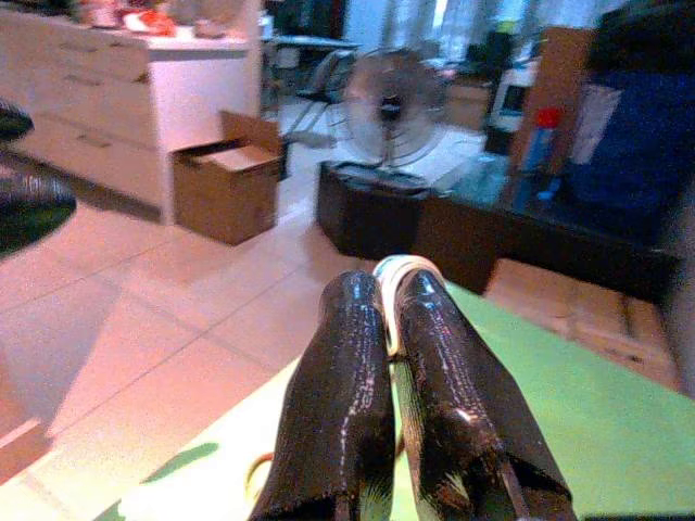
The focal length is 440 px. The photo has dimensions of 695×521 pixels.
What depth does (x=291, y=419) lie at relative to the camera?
61 mm

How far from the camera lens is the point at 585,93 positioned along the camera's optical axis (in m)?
1.01

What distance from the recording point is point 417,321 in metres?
0.07

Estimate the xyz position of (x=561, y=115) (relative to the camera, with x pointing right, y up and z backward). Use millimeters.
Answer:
(547, 354, -1099)

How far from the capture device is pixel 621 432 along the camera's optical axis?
0.44m

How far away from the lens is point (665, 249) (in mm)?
858

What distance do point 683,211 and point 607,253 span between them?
0.655ft

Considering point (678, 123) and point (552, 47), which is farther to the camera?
point (552, 47)

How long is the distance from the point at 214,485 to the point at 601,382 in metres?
0.43

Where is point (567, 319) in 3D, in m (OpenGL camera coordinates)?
(0.404, -0.116, -0.793)

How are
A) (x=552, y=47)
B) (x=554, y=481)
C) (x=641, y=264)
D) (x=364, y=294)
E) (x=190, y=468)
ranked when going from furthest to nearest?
(x=552, y=47), (x=641, y=264), (x=190, y=468), (x=364, y=294), (x=554, y=481)

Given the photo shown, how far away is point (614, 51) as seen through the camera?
934 mm

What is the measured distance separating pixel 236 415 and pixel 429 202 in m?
0.70

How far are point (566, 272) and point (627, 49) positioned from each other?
48.3 cm

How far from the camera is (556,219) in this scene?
2.986 ft

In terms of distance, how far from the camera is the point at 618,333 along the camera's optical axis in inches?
30.48

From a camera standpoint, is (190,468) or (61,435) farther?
(61,435)

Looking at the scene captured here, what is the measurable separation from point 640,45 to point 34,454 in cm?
148.6

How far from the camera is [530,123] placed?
1.14 meters

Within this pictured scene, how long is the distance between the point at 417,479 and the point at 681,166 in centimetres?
111.6

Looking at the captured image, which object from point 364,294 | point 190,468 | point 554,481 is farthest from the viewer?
point 190,468

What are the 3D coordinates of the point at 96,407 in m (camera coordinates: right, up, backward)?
(-0.565, -0.345, -0.997)
